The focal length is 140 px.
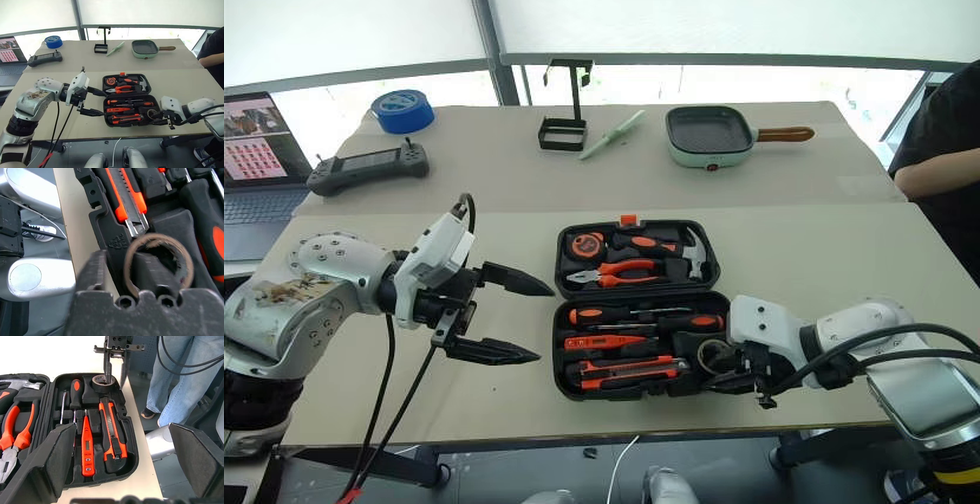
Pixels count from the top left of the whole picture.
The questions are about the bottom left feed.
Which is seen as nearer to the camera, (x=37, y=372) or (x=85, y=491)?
(x=85, y=491)

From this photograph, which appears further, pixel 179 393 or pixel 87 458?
pixel 179 393

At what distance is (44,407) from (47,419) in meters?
0.031

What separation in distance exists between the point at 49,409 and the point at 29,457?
199mm

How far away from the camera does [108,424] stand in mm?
243

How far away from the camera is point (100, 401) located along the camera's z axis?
28.8 centimetres

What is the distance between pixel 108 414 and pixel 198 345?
652mm

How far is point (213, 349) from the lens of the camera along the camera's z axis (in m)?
0.594

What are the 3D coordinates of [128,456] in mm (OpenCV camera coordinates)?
(25, 56, 213)

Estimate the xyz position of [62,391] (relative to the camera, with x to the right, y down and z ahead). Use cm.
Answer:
(-10.9, -6.4, 30.1)

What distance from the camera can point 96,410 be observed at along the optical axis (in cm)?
26.0

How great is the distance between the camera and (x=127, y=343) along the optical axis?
0.857 ft

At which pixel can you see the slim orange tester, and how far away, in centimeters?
[86, 448], 21.1 centimeters

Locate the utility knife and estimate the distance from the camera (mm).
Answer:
(111, 430), 235 mm

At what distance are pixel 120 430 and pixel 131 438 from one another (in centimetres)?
2.6

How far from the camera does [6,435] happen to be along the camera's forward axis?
0.683 ft

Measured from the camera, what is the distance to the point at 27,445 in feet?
0.678

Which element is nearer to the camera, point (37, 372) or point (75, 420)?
point (75, 420)

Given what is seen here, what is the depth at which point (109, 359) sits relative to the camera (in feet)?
0.926
